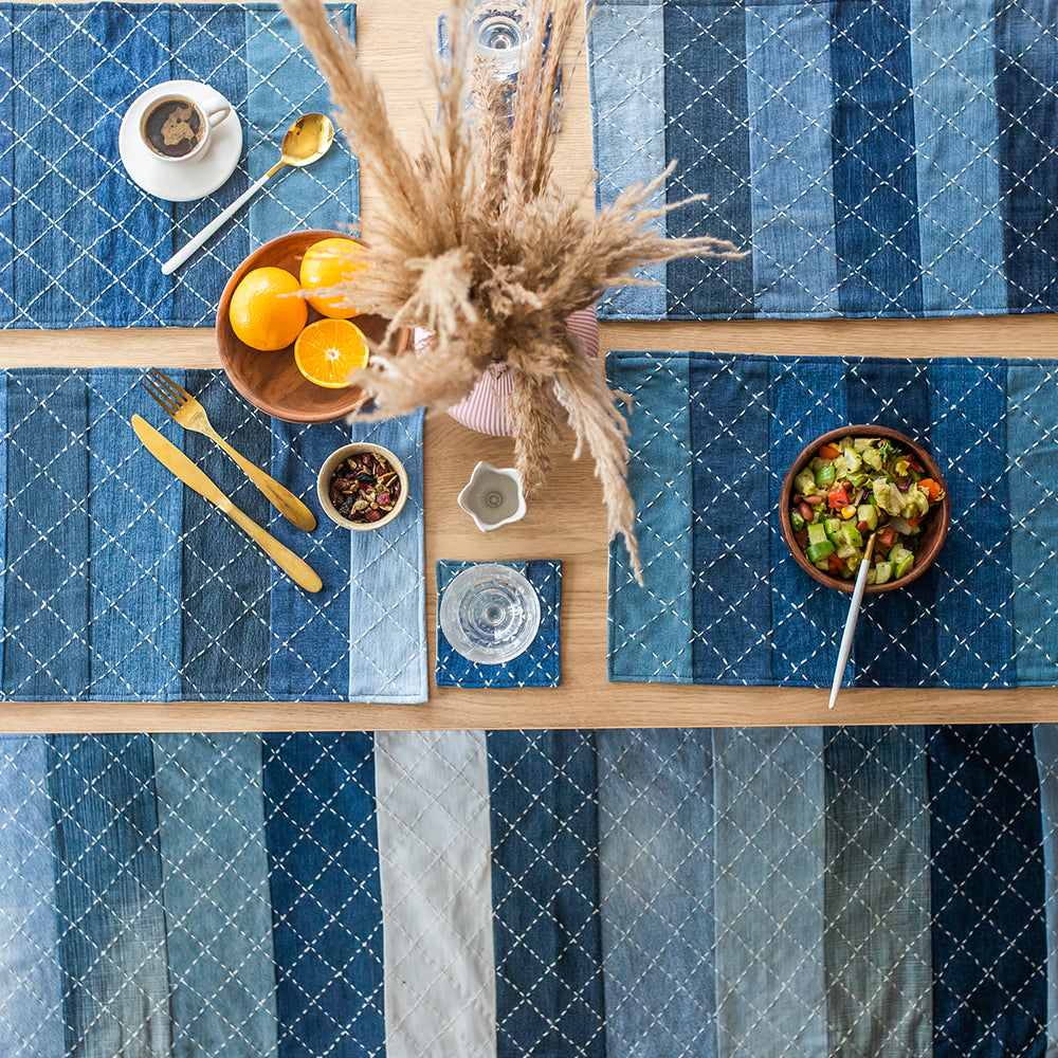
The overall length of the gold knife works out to 23.0 cm.
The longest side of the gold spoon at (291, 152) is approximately 21.1 cm.
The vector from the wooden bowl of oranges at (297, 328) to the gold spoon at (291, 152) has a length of 18.0 cm.
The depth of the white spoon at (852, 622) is 113.0 cm.
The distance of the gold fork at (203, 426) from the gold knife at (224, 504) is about 7.6 cm.
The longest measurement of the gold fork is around 20.7 cm.
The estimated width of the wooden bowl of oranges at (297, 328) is 16.9 cm.
